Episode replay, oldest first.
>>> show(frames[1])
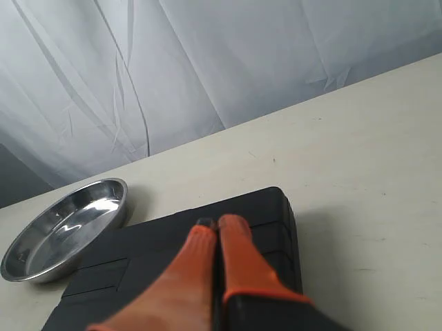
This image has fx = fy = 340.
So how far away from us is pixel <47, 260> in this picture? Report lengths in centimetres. 59.8cm
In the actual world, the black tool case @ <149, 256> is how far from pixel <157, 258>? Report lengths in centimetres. 1.5cm
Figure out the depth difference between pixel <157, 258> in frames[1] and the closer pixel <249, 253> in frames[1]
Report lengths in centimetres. 28.6cm
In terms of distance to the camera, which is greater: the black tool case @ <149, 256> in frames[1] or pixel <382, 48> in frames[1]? pixel <382, 48> in frames[1]
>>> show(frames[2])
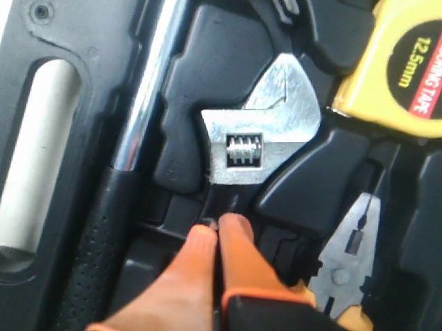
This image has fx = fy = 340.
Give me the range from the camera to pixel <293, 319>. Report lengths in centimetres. 6.2cm
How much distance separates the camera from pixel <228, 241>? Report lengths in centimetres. 9.6cm
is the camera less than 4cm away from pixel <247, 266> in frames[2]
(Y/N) N
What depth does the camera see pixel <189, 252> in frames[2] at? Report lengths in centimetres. 9.0cm
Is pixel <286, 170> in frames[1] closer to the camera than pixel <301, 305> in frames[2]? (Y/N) N
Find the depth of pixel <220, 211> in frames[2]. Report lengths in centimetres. 14.6cm
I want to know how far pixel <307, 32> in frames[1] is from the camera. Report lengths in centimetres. 63.7cm
